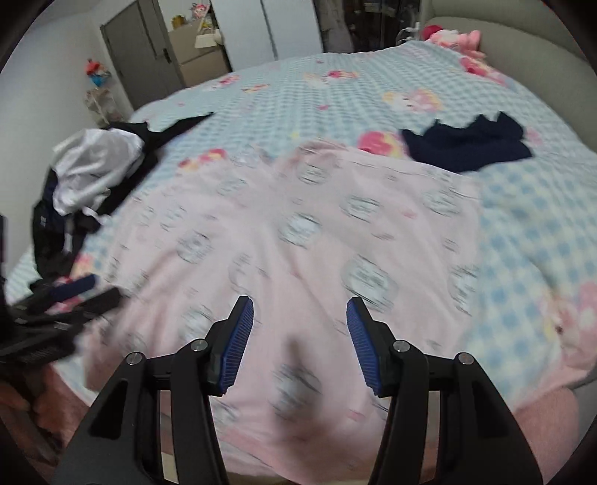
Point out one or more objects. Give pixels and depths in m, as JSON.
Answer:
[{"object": "dark navy small garment", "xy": [466, 147], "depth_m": 0.256}]

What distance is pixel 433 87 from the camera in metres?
0.408

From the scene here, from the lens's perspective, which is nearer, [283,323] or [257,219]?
[283,323]

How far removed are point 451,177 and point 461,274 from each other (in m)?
0.143

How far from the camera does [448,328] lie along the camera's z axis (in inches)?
5.51

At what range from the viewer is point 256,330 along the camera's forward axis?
0.176 meters

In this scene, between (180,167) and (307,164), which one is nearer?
(307,164)

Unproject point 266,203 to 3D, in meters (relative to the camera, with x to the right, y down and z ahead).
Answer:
(-0.035, -0.049, 0.267)

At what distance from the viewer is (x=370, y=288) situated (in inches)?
6.90

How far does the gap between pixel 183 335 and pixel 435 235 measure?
25.4 centimetres

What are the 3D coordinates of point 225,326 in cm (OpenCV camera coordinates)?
(-2.9, 3.4, 8.8)

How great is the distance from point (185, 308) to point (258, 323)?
81 millimetres

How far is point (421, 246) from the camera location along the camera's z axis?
0.186 metres

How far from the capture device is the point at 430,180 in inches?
9.27

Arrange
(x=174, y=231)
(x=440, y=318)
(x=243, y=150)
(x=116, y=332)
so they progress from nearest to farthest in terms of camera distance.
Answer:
1. (x=440, y=318)
2. (x=116, y=332)
3. (x=174, y=231)
4. (x=243, y=150)

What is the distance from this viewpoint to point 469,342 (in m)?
0.130

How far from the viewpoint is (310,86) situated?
1.962 ft

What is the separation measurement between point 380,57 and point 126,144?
3.120 ft
